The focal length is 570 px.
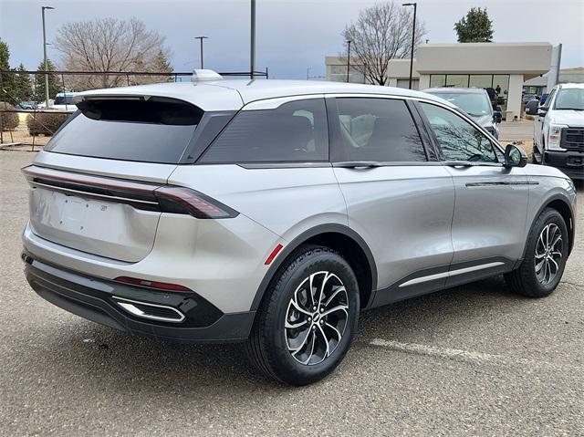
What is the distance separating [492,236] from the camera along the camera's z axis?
14.4 feet

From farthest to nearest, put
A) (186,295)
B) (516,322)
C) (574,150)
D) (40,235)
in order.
(574,150) → (516,322) → (40,235) → (186,295)

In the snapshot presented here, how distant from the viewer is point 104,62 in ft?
130

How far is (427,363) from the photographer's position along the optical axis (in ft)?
11.8

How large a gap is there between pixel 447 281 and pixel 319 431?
174 cm

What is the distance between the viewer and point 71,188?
3.04 metres

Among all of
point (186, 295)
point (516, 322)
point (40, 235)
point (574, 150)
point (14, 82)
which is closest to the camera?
point (186, 295)

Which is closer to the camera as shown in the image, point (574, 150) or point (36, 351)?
point (36, 351)

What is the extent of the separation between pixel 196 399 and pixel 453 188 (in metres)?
2.25

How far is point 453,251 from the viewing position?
4070 mm

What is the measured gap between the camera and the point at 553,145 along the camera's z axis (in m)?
10.9

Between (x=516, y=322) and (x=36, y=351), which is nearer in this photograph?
(x=36, y=351)

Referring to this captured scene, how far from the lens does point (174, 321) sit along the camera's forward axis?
2791mm

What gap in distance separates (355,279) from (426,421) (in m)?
0.90

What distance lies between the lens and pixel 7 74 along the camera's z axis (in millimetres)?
20141

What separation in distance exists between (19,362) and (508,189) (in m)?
3.72

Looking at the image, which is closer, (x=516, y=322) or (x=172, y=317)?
(x=172, y=317)

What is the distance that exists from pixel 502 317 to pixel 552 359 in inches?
32.2

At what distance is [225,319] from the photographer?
286cm

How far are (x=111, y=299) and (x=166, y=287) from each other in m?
0.32

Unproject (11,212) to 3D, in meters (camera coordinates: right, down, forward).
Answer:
(-4.04, -0.09, 8.20)

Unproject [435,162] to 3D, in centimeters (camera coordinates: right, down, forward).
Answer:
(102, -39, 404)

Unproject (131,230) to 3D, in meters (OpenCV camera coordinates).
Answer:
(-0.79, 0.06, 2.83)
